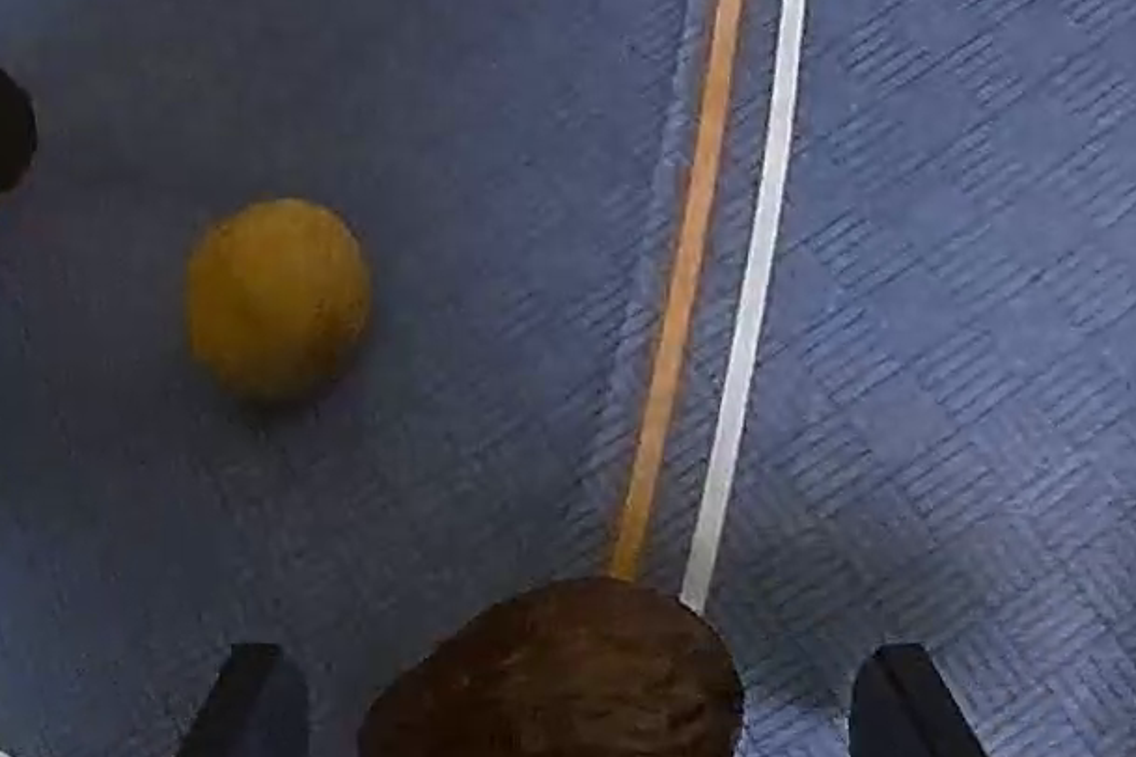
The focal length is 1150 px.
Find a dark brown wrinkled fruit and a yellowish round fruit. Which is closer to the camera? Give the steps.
Dark brown wrinkled fruit: at (558, 735), depth ~ 11.3 cm
Yellowish round fruit: at (278, 301), depth ~ 14.5 cm
Comparison: 11.3 < 14.5
Closer to the camera: dark brown wrinkled fruit
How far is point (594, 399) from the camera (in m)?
0.150
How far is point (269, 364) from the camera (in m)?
0.147
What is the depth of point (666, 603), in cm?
12.2
